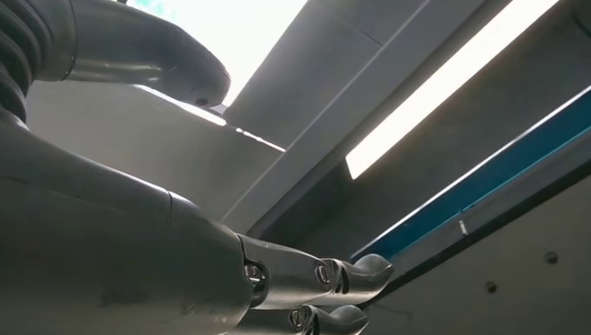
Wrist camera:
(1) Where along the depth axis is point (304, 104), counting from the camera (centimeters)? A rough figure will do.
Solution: 259 centimeters
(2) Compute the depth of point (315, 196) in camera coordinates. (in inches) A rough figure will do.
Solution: 113 inches
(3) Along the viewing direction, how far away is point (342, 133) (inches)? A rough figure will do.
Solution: 105 inches
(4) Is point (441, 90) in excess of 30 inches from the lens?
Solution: Yep
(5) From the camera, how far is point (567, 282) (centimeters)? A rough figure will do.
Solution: 166 centimeters
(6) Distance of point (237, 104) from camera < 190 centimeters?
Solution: Nope
